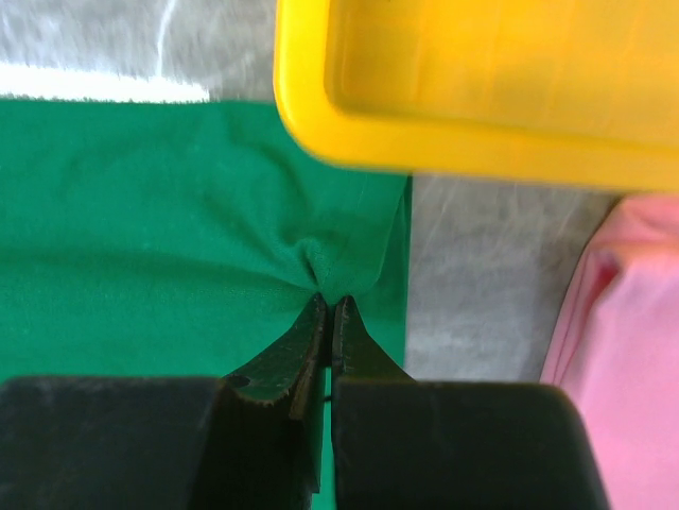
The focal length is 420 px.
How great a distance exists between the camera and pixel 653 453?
202mm

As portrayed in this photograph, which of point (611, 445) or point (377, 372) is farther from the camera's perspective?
point (611, 445)

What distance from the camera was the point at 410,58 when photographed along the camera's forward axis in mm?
154

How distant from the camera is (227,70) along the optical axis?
0.494 feet

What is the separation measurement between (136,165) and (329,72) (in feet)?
0.304

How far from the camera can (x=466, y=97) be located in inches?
6.32

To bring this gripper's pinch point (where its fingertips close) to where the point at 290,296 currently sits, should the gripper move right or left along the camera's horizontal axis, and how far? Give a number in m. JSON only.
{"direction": "left", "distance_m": 0.019}

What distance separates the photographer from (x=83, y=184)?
0.514ft

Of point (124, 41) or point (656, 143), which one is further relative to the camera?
point (656, 143)

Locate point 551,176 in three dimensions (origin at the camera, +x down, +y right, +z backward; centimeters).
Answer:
(-2.0, 5.5, -11.1)

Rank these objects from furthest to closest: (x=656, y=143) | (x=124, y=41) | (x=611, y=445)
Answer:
(x=611, y=445) > (x=656, y=143) > (x=124, y=41)

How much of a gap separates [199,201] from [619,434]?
0.220 m

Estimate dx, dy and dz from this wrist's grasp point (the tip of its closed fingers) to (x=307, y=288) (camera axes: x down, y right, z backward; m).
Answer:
(-0.004, -0.012, -0.024)

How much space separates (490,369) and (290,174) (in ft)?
0.433

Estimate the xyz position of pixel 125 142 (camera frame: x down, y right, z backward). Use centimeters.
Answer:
(-4.1, -8.3, -15.4)

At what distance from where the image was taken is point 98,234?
163mm

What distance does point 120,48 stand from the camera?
0.145 meters

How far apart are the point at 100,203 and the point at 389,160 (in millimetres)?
118

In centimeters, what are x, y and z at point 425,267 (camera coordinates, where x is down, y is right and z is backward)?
(0.6, 3.4, -18.2)

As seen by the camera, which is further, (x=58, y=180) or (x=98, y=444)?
(x=58, y=180)

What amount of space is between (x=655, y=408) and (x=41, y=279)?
10.93 inches

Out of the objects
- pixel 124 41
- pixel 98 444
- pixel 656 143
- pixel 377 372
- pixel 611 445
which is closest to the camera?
pixel 98 444

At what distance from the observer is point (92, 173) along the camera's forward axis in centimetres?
15.6

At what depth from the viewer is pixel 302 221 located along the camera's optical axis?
0.165m

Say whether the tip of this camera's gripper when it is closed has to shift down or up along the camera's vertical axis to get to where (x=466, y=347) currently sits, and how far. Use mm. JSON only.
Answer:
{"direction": "down", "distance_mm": 26}

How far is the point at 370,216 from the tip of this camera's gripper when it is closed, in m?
0.041

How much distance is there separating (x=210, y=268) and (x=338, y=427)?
150mm
